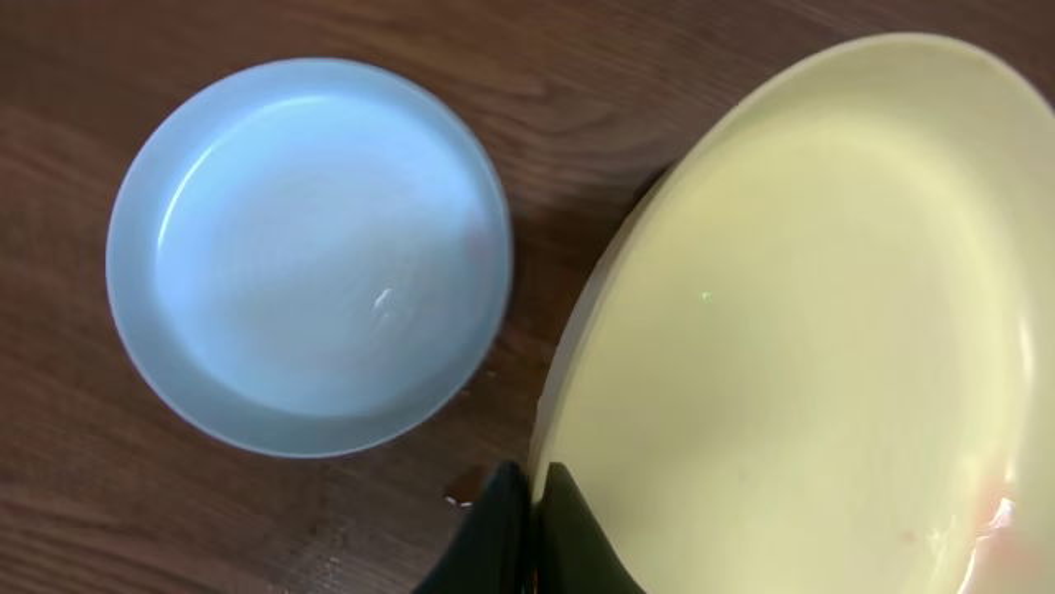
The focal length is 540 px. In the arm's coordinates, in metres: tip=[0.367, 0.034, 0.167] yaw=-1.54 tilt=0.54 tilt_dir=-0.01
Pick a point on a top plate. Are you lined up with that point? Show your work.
Top plate: pixel (309, 240)
Spot straight below the gripper: (517, 395)
Offset right in the picture ≈ -0.105 m
Offset up in the picture ≈ 0.076 m
Picture right, in the arm's axes = (cos(yaw), sin(yaw)) = (cos(-1.54), sin(-1.54)) = (0.031, -1.000)
Picture up, in the arm's axes = (-sin(yaw), cos(yaw)) = (1.000, 0.031)
Move = offset right × picture right + offset up × picture up = -0.105 × (0.031, -1.000) + 0.076 × (1.000, 0.031) = (0.073, 0.107) m
Target = tip + move = (0.367, 0.034) + (0.073, 0.107) = (0.440, 0.141) m
Distance to move = √(0.073² + 0.107²) = 0.130 m
Lined up (within 0.02 m)? 0.130 ≥ 0.02, so no
